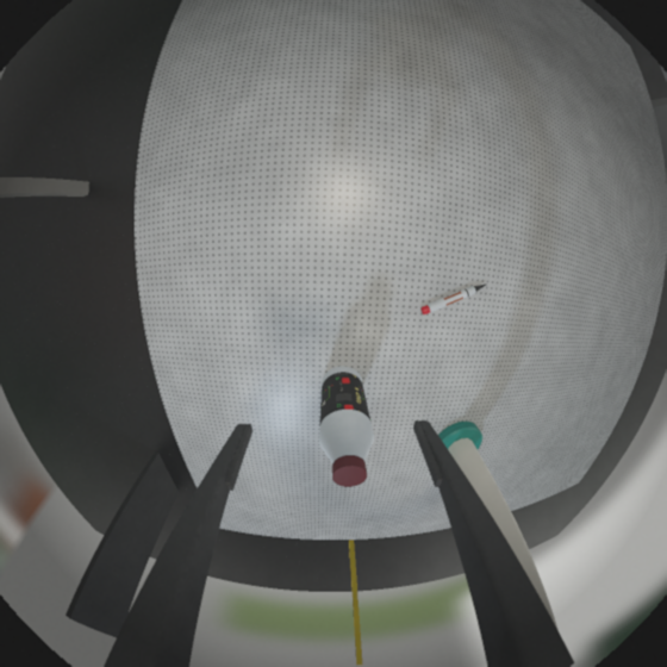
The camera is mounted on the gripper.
Looking at this photo, what's the depth of the bottle at (346, 425), in inches?
Answer:
9.0 inches
Say how much deeper the spot at pixel (435, 410) sits than the spot at pixel (307, 203). (Unit: inches)
Answer:
3.9 inches
How much distance lies between the pen at (450, 299) and the spot at pixel (223, 310), point to point, in inches?
Answer:
11.0 inches
I'd like the distance from the camera to the pen at (450, 299). (Unit: inches)
Answer:
11.6 inches
Now find how far the bottle at (346, 425) is from the spot at pixel (435, 410). (Unit: inches)
Answer:
7.8 inches
does the spot at pixel (413, 135) exceed 20 inches in distance from the camera
True or false?
Answer:
false
Where along the depth axis is the spot at pixel (154, 185), counting from the camera, in inches?
Answer:
9.7 inches
Let me check the distance from the spot at pixel (413, 135) to the spot at pixel (304, 83). (Unit: inches)
Answer:
5.7 inches
